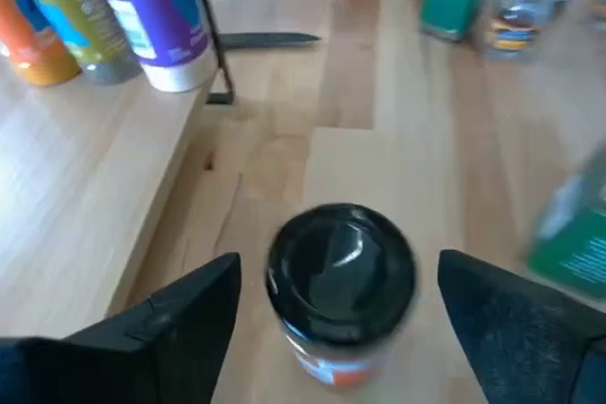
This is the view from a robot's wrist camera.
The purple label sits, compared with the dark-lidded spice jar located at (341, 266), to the left in the photo.
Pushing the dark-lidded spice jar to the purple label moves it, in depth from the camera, farther
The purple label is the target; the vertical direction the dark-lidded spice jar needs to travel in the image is up.
